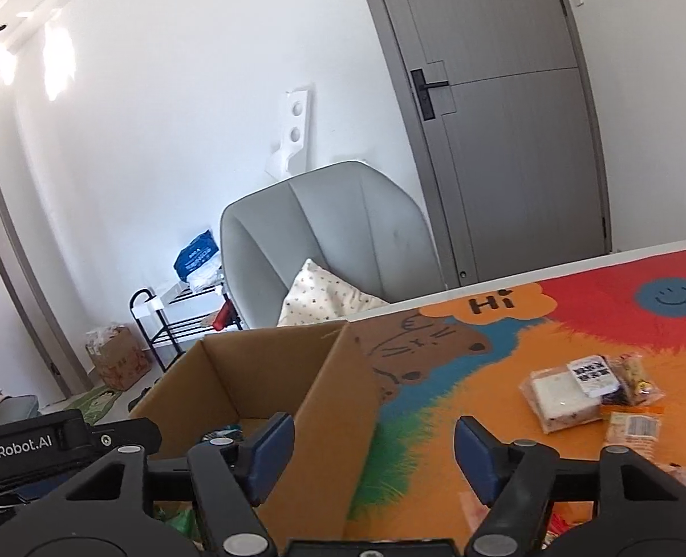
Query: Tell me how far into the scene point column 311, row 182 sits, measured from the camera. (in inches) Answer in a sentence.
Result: The camera sees point column 311, row 182 at a depth of 39.0 in.
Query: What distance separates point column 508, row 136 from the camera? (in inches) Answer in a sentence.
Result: Point column 508, row 136 appears at a camera distance of 67.2 in.
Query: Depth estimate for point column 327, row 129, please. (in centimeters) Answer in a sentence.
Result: In this image, the depth of point column 327, row 129 is roughly 182.6 cm.
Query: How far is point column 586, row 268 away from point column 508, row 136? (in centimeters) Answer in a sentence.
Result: The straight-line distance between point column 586, row 268 and point column 508, row 136 is 143.3 cm.
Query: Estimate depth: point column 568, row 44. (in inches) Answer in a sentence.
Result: From the viewpoint of this photo, point column 568, row 44 is 58.5 in away.
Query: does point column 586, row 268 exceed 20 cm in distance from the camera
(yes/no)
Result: Yes.
